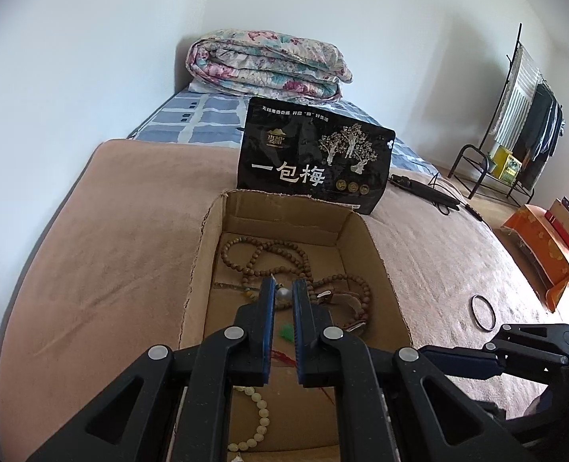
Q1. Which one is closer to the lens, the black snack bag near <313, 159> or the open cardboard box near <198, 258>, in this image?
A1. the open cardboard box

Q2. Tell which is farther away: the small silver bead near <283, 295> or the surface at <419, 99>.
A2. the surface at <419, 99>

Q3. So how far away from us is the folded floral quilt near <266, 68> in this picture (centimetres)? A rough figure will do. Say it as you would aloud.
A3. eighty-nine centimetres

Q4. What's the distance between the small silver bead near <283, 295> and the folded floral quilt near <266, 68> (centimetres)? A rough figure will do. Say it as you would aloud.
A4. one hundred centimetres

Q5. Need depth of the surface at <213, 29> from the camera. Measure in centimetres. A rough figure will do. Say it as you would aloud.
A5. one hundred three centimetres

